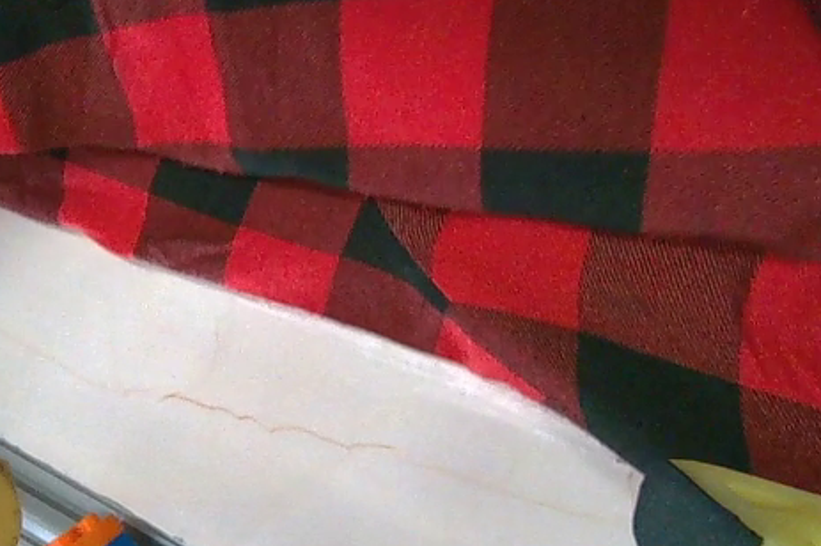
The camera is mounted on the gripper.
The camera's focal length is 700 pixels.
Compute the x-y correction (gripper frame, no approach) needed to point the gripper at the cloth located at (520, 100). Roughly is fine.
right 5 centimetres, then up 3 centimetres

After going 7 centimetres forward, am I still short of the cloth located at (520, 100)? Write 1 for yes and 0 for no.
1

